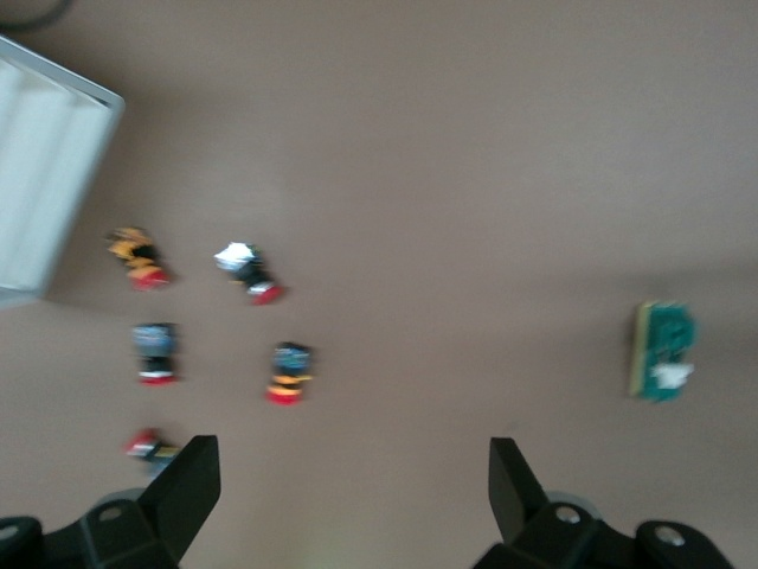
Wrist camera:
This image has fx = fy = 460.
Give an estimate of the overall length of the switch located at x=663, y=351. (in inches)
Approx. 5.0 in
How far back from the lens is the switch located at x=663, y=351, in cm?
Approx. 56.1 cm
